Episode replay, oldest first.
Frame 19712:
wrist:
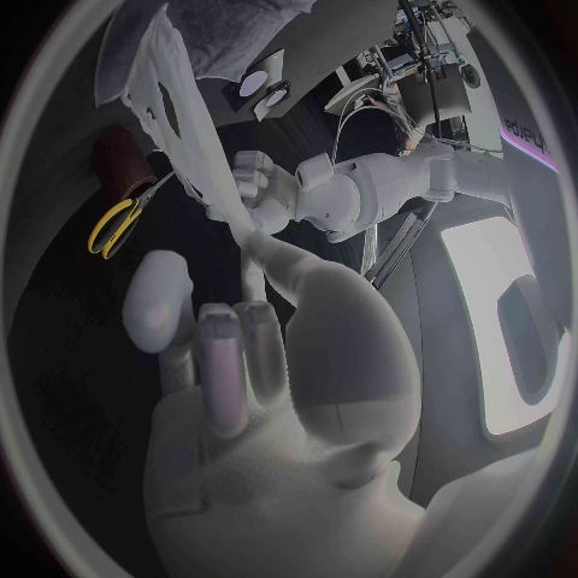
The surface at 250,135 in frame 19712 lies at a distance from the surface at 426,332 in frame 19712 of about 198 centimeters.
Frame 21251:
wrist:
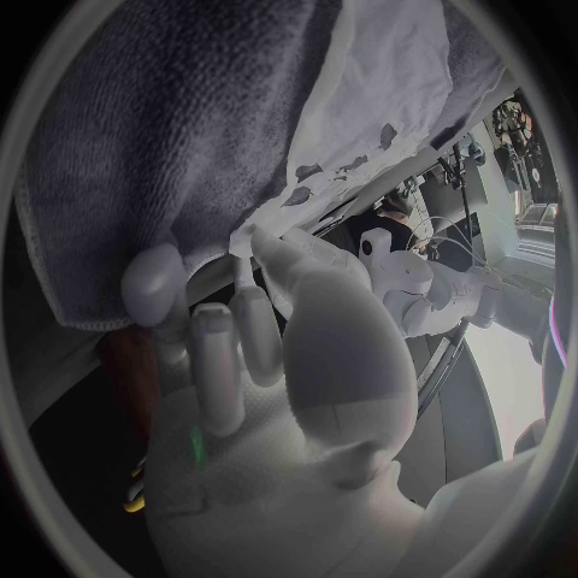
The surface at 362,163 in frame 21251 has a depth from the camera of 13 centimeters.
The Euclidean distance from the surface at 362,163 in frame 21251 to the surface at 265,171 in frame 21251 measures 11 centimeters.
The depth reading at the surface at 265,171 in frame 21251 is 8 centimeters.
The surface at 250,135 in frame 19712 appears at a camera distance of 93 centimeters.
